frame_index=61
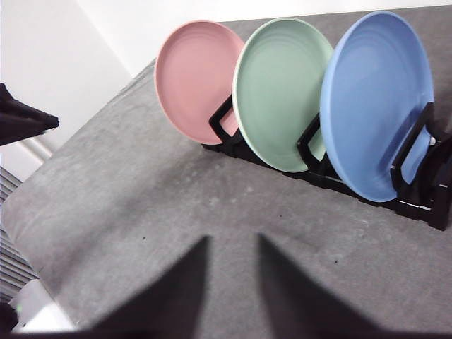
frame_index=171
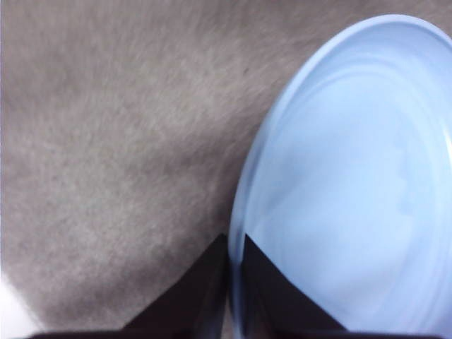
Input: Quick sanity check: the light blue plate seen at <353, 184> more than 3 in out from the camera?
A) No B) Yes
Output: B)
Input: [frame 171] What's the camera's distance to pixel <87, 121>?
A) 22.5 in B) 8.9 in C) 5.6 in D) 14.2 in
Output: C)
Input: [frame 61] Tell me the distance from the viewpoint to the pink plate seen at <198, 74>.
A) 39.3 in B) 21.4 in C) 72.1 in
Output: B)
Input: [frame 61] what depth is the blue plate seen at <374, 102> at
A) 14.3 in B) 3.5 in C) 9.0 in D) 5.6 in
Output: A)
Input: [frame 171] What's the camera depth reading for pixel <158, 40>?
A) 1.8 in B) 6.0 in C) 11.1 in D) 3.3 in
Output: B)
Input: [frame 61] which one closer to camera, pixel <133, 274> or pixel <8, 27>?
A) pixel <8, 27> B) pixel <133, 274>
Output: B)
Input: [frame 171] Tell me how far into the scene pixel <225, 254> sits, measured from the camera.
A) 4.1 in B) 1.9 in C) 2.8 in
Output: A)
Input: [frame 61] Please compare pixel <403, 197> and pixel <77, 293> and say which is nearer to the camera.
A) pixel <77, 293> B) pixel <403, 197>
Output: B)
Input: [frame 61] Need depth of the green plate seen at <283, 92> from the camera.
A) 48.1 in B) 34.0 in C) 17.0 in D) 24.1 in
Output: C)
